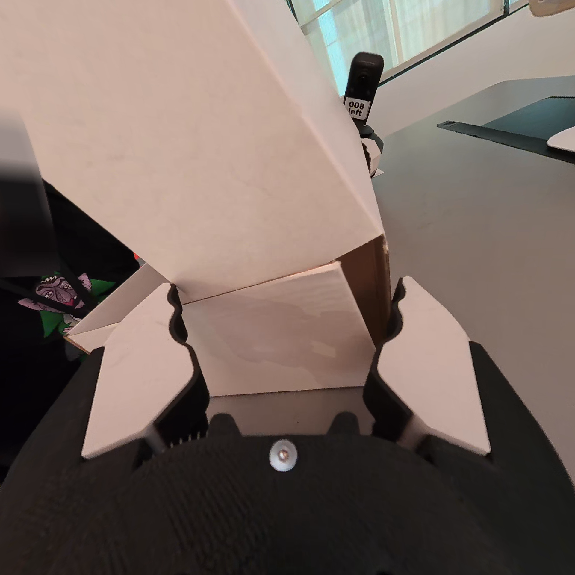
depth reading for the spot at (315,357): 147 millimetres
measured depth of the spot at (153,305): 101 millimetres
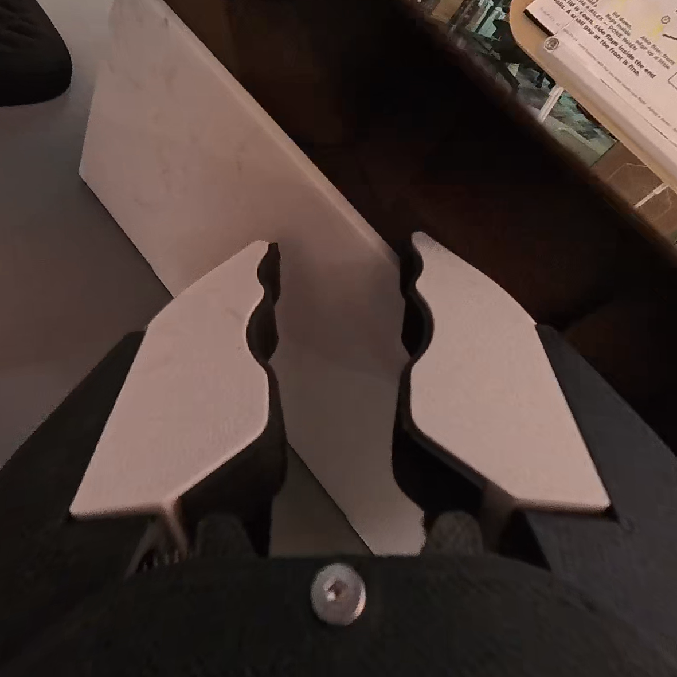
depth reading for the spot at (75,305): 191 millimetres
measured depth of the spot at (96,273): 202 millimetres
